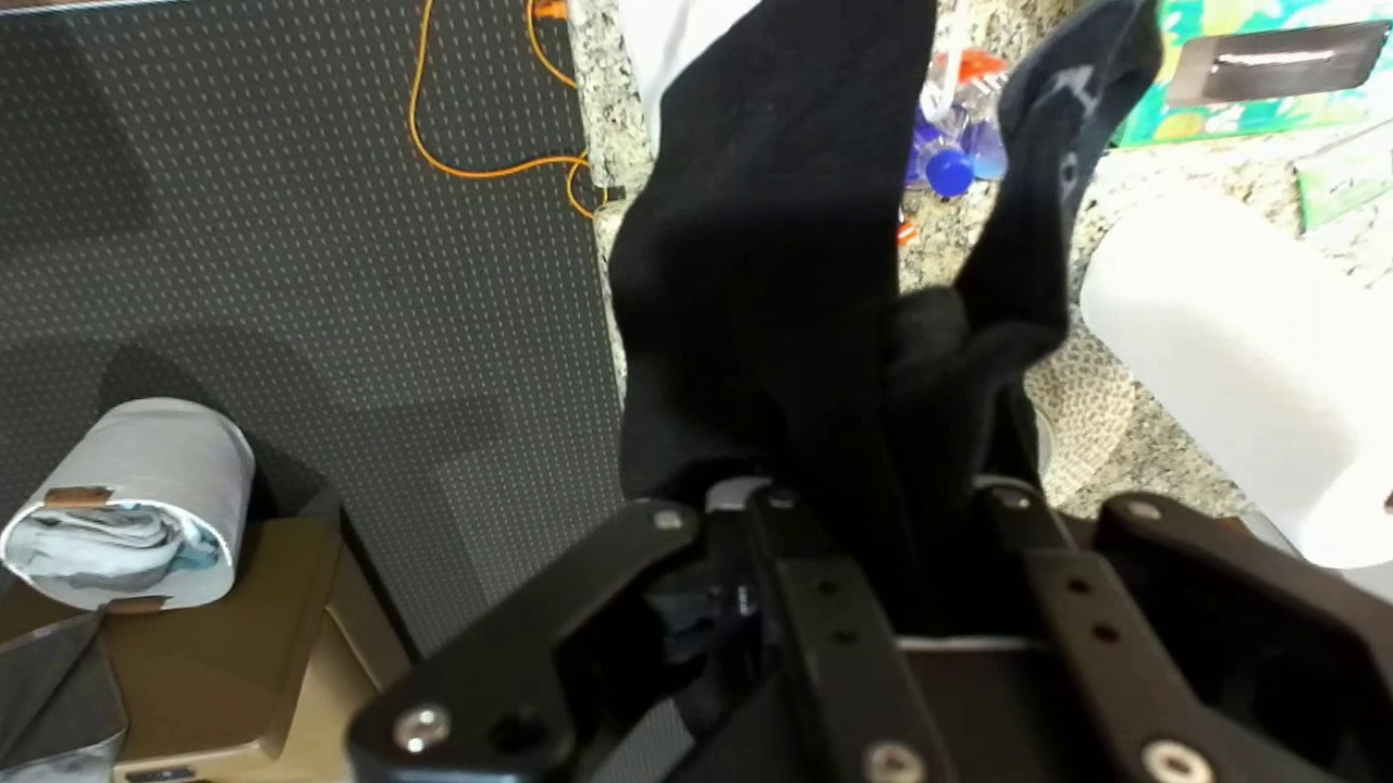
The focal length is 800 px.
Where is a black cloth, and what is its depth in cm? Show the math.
Position in the image: (829, 384)
Endpoints: (634, 202), (1066, 326)
Size in the image = √((1066 - 634)² + (326 - 202)²) = 449 px
True size ≈ 8.0 cm
Distance from the camera = focal length × true size / size in the image = 800 × 8.0 / 449 = 14.3 cm
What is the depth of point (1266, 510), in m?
0.544
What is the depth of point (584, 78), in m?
0.662
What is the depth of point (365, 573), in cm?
230.6
